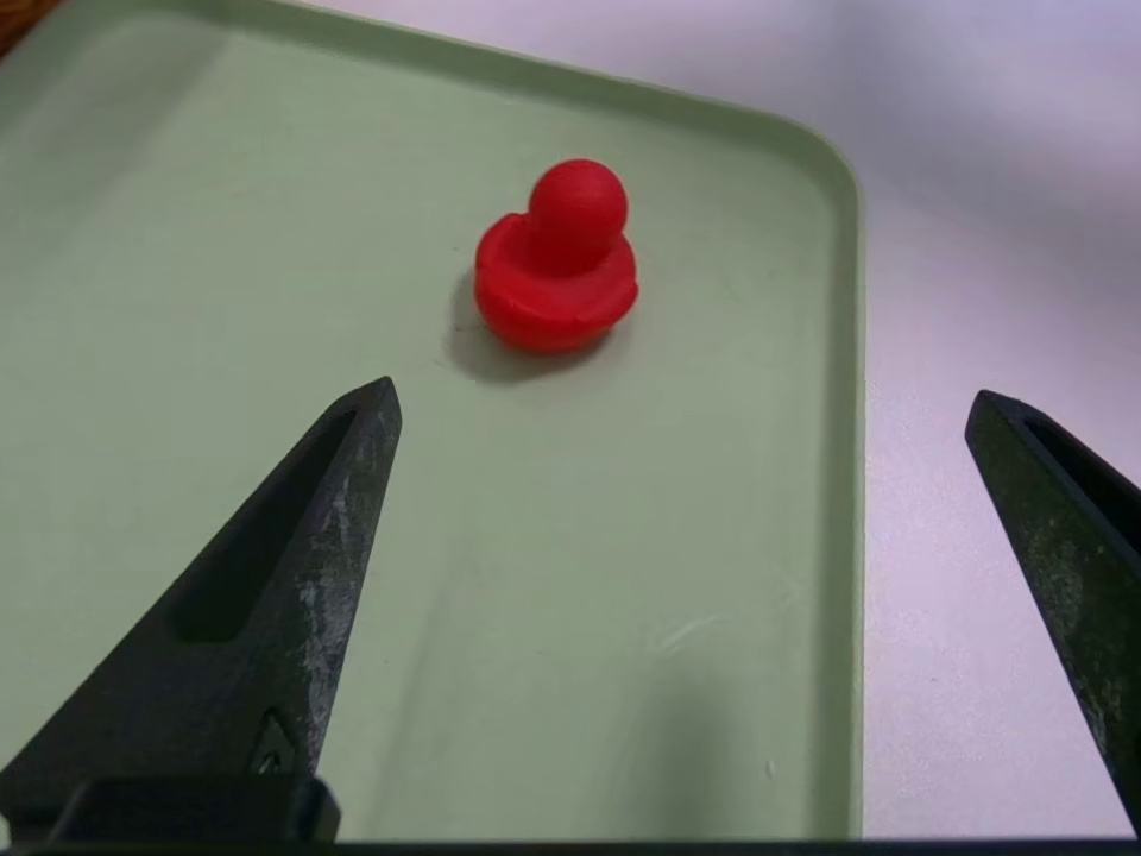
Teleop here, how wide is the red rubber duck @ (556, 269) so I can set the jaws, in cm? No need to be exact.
5cm wide.
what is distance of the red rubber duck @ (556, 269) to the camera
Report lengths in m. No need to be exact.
Estimated at 0.20m.
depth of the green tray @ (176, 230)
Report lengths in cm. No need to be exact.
Maybe 22cm.
